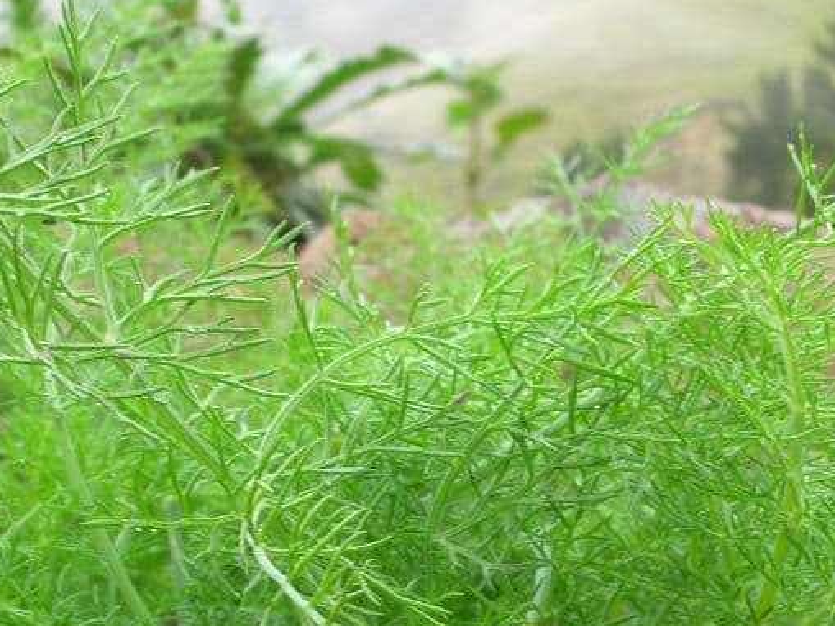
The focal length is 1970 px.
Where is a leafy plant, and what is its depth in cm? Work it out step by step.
Position in the image: (483, 123)
Opposite edges: (479, 207), (481, 64)
Apparent size = √((481 − 479)² + (207 − 64)²) = 143 px
Physical size ≈ 10.0 cm
Distance = focal length × physical size / apparent size = 1970 × 10.0 / 143 = 137.8 cm
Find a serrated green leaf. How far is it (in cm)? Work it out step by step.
Position in the image: (345, 77)
Opposite edges: (273, 120), (410, 49)
Apparent size = √((410 − 273)² + (120 − 49)²) = 154 px
Physical size ≈ 10.7 cm
Distance = focal length × physical size / apparent size = 1970 × 10.7 / 154 = 136.9 cm
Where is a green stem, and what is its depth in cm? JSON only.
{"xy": [784, 526], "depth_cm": 64.6}
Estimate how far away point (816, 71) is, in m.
1.226
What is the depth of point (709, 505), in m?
0.661
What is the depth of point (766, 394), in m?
0.658
